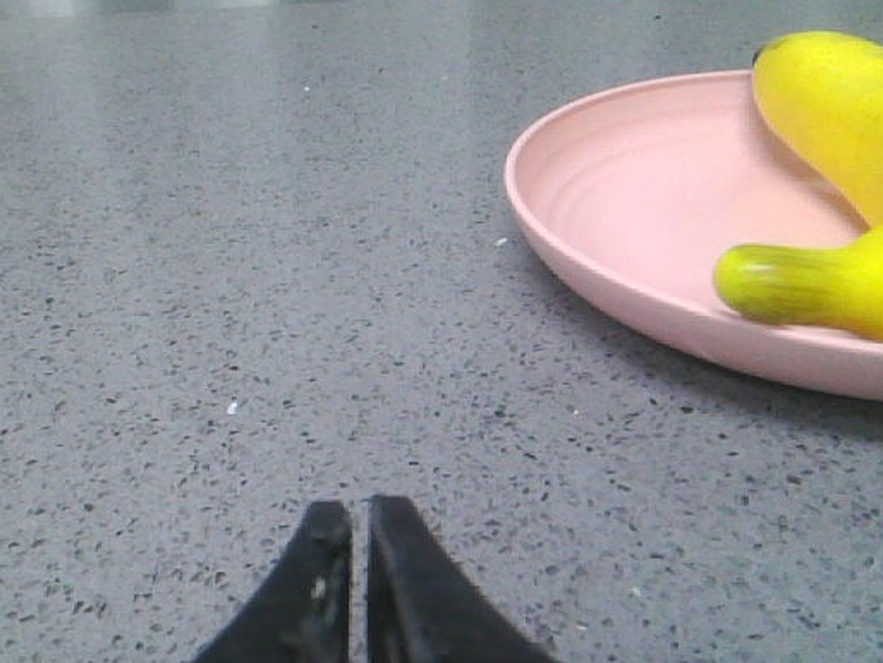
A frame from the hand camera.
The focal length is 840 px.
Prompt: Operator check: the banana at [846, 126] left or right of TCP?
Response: Right

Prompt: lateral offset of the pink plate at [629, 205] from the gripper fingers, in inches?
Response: Right: 3.9 inches

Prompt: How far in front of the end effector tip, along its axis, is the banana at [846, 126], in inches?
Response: Around 6.8 inches

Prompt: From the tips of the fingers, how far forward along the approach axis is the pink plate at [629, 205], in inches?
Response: Around 7.9 inches

